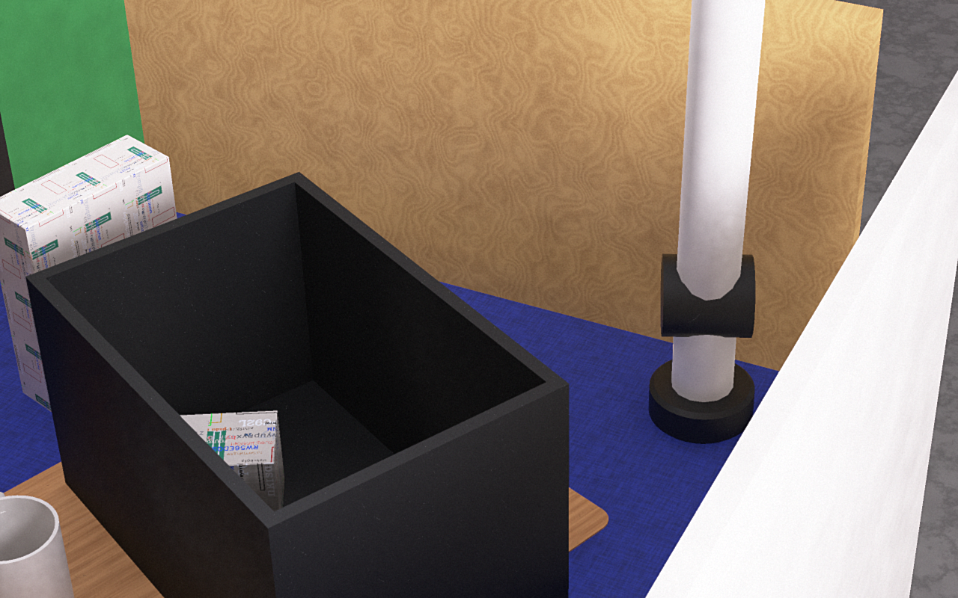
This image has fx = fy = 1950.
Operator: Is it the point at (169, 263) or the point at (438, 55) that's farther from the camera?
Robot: The point at (438, 55).
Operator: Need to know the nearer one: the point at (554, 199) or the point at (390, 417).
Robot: The point at (390, 417).
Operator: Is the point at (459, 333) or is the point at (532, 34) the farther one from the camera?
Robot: The point at (532, 34).
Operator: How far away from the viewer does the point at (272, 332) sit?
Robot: 1.75 metres.
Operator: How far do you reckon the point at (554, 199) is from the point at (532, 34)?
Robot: 0.18 metres.
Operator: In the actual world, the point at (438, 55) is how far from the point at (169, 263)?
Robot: 0.41 metres.
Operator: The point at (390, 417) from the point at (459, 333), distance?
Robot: 0.19 metres.
